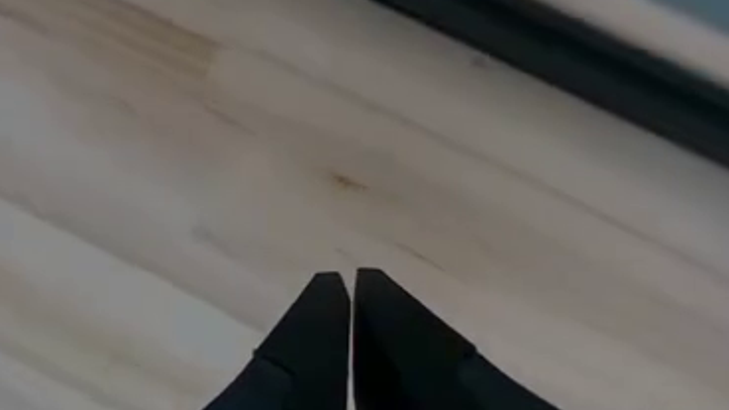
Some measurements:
(1) Estimate the distance from the camera to the surface at 605,371. Measure in cm.
Solution: approx. 25.0 cm
(2) Estimate the distance from the camera to the surface at 163,240. Measure in cm.
Solution: approx. 24.6 cm
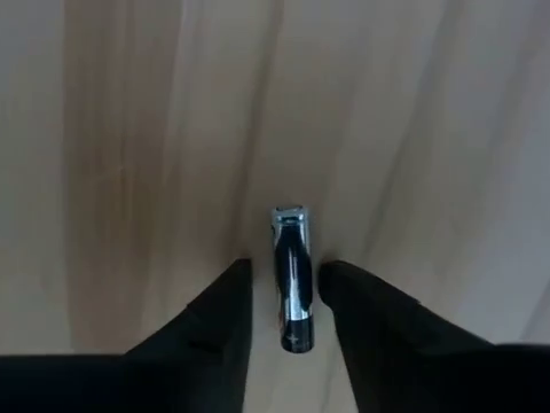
(3) Estimate the distance from the camera to the surface at 33,352. Measure in cm.
Solution: approx. 10.5 cm
(4) Estimate the distance from the camera to the surface at 334,188. Measure in cm.
Solution: approx. 9.3 cm
